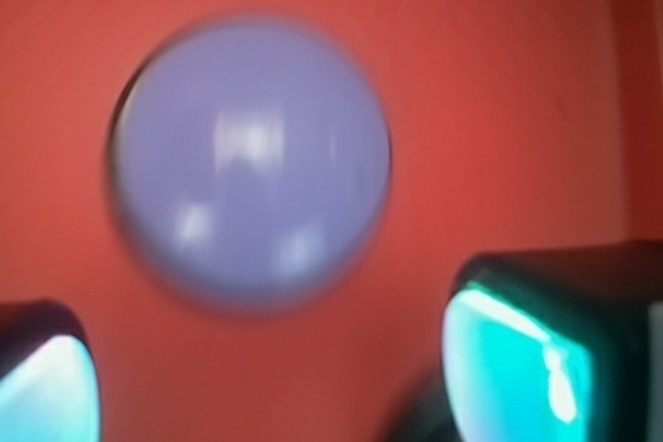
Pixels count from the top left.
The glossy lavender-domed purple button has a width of 0.074 m.
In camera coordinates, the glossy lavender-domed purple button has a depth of 0.125 m.
